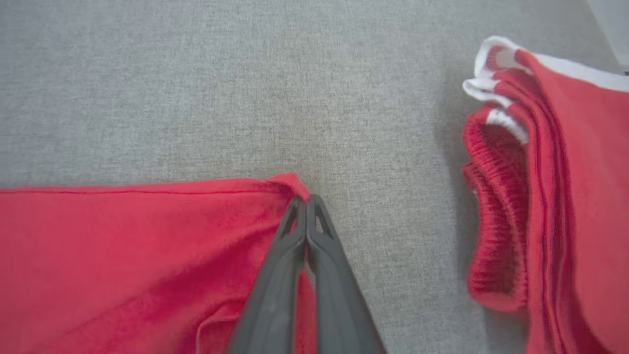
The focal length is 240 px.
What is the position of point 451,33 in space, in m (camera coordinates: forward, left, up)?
(0.158, -0.093, 0.109)

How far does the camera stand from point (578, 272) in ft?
0.257

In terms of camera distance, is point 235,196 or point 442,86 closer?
point 235,196

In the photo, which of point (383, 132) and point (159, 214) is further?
point (383, 132)

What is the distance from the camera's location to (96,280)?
0.325 ft

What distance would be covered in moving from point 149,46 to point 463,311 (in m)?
0.217

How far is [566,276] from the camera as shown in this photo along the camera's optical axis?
8.3cm

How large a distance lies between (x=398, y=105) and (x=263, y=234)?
0.103 m

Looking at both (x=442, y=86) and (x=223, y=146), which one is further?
(x=442, y=86)

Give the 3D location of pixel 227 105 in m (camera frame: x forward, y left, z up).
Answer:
(0.125, 0.046, 0.047)

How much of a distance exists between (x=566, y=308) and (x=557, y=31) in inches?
8.76

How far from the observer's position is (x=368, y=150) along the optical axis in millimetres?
127

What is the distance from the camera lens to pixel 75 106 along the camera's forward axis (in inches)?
4.61

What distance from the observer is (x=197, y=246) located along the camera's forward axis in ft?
0.350

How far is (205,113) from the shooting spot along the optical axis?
12.3 cm

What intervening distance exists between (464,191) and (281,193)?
9.7 centimetres

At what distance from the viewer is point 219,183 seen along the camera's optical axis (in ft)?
0.373

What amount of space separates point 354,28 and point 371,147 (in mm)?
83

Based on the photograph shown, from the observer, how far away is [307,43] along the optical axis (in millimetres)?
142

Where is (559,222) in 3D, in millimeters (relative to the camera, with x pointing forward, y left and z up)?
(85, -91, -10)

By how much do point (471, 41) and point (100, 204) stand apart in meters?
0.238
